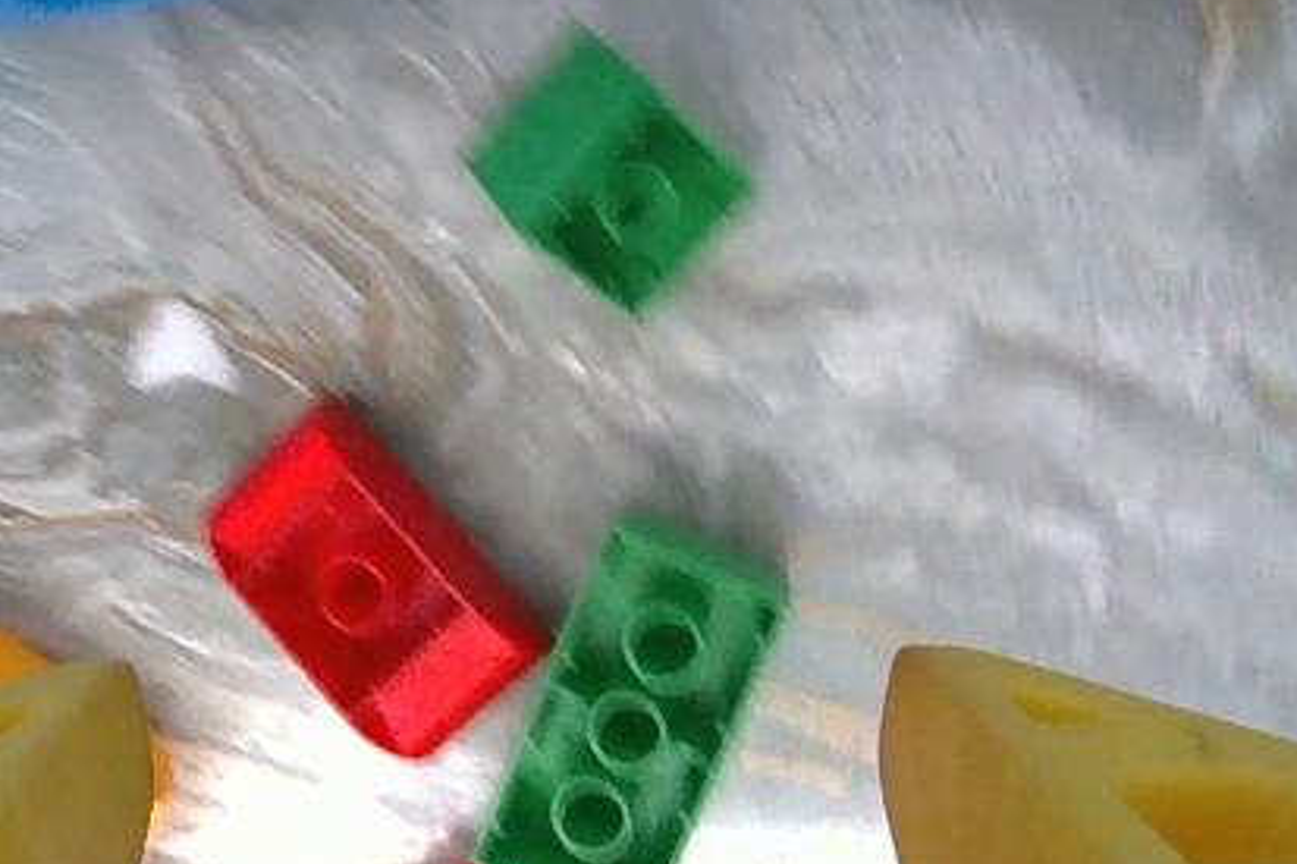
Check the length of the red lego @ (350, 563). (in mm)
57 millimetres
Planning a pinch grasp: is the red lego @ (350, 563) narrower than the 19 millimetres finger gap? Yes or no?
No
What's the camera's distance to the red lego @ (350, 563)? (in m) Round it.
0.21 metres
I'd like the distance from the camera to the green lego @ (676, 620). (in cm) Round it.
20 centimetres
